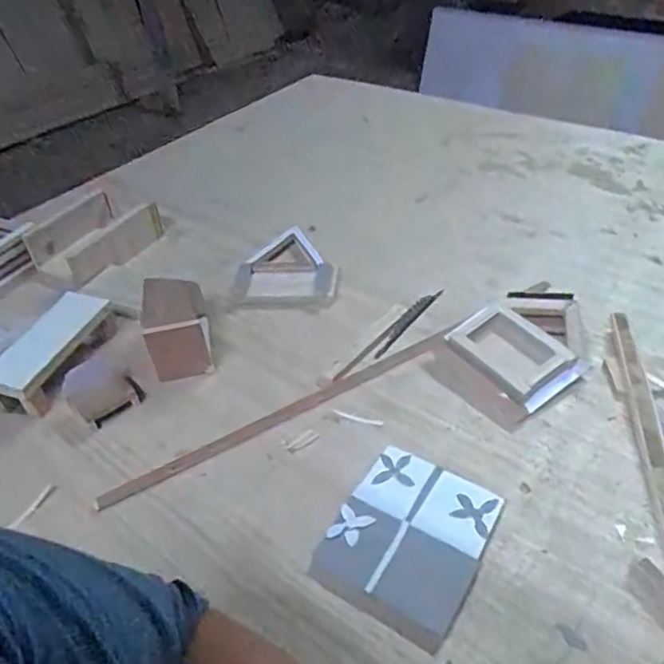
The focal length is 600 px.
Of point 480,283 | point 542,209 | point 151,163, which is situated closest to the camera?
point 480,283

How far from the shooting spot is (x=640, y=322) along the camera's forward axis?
721 millimetres

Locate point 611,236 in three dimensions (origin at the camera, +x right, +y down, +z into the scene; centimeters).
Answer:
(40.6, -13.9, 87.2)

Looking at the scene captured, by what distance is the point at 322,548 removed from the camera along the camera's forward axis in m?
0.527

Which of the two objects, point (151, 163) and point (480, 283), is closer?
point (480, 283)

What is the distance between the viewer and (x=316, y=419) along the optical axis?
0.644 metres

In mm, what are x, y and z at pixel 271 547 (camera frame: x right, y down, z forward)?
(-54, 195, 541)

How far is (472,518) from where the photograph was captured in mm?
540

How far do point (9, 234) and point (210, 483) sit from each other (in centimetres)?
45.5

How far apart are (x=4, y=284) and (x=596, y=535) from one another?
0.759 m

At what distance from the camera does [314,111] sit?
130.8 centimetres

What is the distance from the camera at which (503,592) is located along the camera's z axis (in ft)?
1.633

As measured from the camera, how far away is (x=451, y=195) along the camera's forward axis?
3.250 ft

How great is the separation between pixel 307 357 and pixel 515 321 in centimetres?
24.6

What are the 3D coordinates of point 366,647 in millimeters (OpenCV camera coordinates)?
(28, 251, 478)

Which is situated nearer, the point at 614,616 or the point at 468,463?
the point at 614,616

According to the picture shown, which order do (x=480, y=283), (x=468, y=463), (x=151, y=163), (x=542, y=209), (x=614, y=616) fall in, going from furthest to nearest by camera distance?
(x=151, y=163) → (x=542, y=209) → (x=480, y=283) → (x=468, y=463) → (x=614, y=616)

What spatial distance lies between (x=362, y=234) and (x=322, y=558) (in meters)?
1.136

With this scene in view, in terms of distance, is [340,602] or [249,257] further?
[249,257]

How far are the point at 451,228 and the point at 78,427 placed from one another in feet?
1.884

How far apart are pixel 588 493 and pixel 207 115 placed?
105.8 centimetres

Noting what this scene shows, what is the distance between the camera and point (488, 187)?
0.989 metres

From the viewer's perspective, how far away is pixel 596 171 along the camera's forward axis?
103.5 cm
